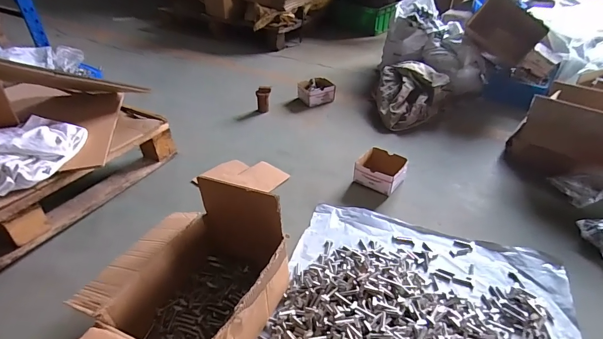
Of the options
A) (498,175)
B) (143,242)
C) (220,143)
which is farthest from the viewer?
(220,143)

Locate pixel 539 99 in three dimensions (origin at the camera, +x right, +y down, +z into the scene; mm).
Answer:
(875, -256, 1266)

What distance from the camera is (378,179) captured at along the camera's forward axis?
1.19m

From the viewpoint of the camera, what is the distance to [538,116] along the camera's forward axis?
4.218ft

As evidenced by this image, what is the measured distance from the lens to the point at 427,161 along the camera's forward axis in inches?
54.56

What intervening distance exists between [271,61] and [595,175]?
1.84 meters

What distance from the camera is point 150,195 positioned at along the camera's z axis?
1.25 metres

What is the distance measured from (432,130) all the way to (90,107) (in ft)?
4.84

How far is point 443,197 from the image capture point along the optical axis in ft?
4.02

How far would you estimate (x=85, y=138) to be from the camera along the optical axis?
1.11 meters

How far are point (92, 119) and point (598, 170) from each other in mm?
1795

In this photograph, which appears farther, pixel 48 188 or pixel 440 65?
pixel 440 65

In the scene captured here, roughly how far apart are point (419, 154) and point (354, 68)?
1019mm

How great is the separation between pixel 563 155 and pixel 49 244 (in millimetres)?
1735

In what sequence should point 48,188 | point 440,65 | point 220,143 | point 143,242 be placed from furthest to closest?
point 440,65 → point 220,143 → point 48,188 → point 143,242

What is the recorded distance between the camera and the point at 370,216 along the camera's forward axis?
111.7 centimetres

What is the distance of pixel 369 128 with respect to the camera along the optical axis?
160.9 cm

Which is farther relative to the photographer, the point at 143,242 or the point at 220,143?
the point at 220,143

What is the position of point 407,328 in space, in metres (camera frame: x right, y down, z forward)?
(0.226, 0.341, 0.739)

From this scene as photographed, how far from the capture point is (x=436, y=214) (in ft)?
3.77

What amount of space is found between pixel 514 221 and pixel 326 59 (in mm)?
1639

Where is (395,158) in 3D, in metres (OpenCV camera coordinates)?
(0.339, -0.041, 1.249)

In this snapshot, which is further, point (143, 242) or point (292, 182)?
point (292, 182)
